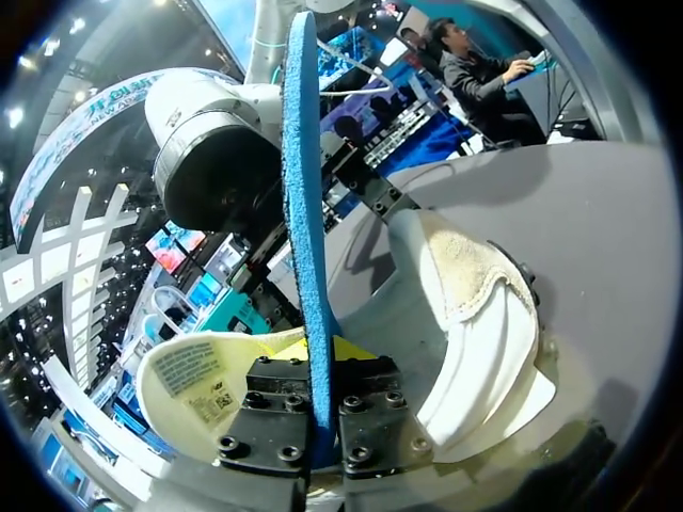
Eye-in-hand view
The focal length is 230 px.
the insole at (304,213) z distance from camera: 60 mm
larger camera distance pixel (343,287) or pixel (464,108): Pixel (464,108)
pixel (225,202) ↔ the insole at (304,213) distance: 78 mm
camera range to pixel (270,319): 152 mm
pixel (225,202) distance to camera: 114 mm
foreground pick, pixel (221,178) vs pixel (178,316): Pixel (221,178)
